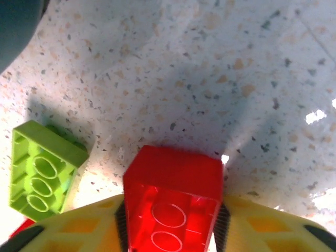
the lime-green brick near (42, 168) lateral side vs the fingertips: left
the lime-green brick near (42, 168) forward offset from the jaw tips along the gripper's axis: 0.009 m
